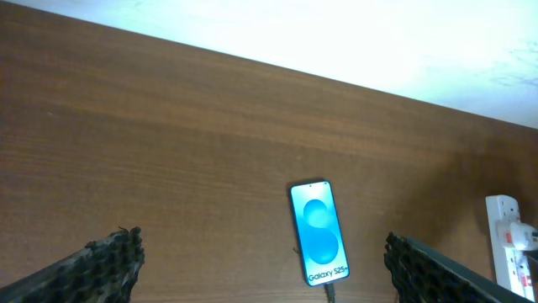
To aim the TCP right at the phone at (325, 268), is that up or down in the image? Down
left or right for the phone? Right
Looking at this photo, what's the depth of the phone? 43.3 cm
